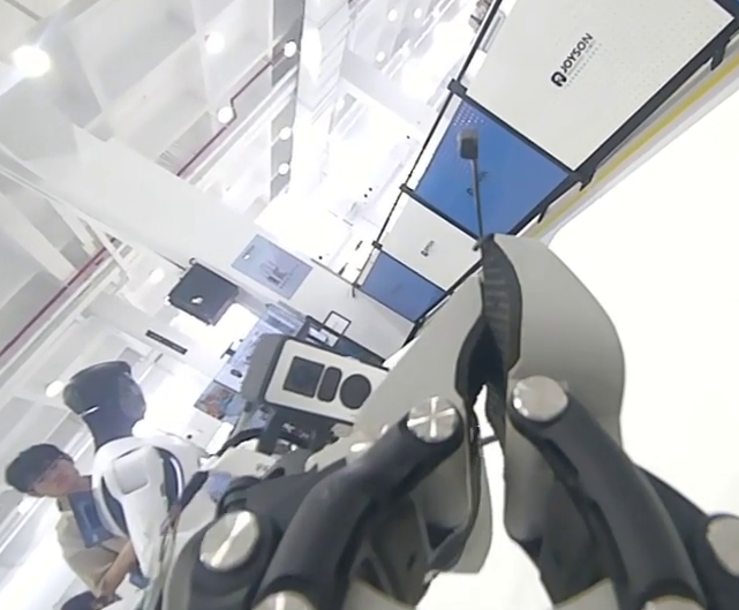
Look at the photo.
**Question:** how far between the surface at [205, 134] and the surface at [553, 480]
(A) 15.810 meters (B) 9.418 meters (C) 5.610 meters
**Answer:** (C)

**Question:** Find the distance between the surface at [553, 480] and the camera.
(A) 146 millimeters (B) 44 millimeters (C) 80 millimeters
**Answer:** (C)

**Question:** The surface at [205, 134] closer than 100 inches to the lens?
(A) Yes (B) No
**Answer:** (B)

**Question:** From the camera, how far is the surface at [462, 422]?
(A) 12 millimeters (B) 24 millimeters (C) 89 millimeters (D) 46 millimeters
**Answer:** (C)

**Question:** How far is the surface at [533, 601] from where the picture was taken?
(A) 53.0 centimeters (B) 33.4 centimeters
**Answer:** (B)

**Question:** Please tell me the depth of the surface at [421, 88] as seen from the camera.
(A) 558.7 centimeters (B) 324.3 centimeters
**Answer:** (A)

